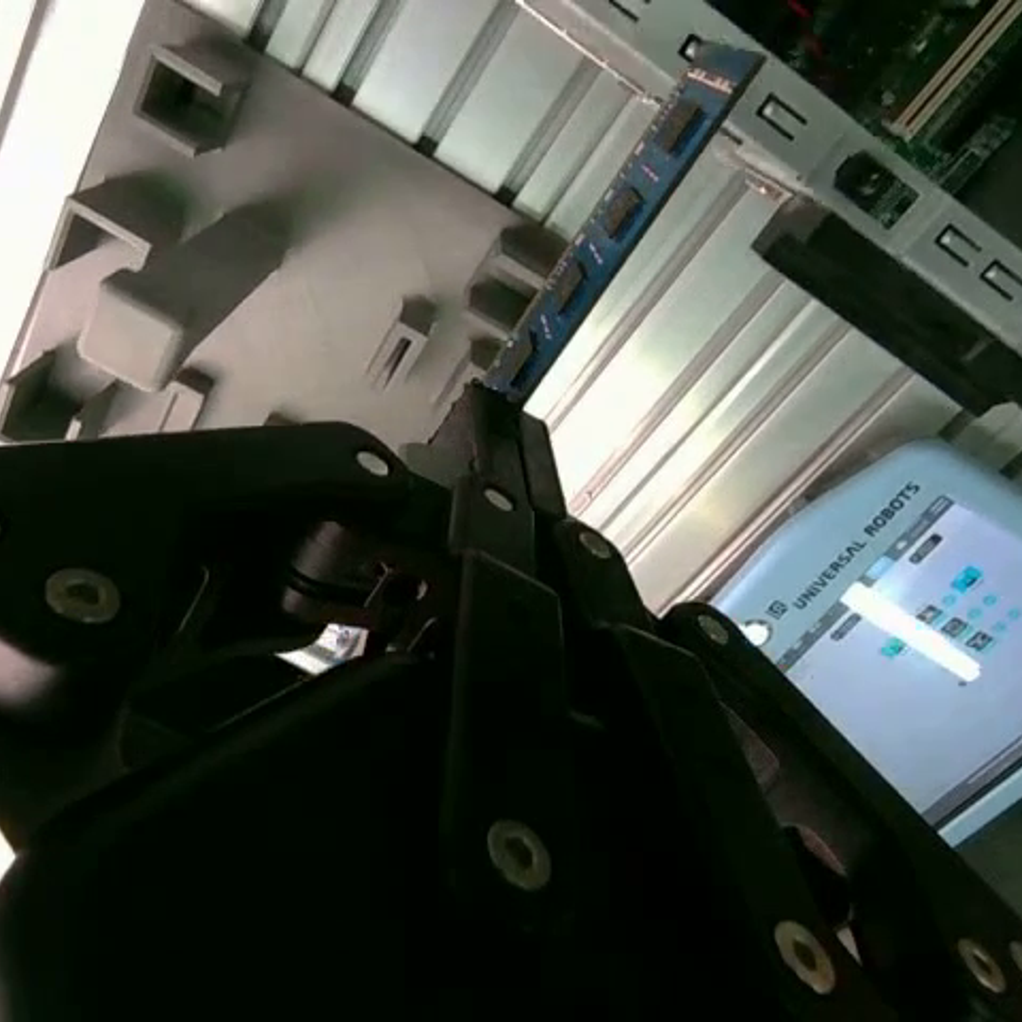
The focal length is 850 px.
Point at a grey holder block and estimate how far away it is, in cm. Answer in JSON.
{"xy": [152, 314], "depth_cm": 24.9}
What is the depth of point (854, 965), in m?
0.071
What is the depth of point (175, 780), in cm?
6.6
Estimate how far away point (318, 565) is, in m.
0.111
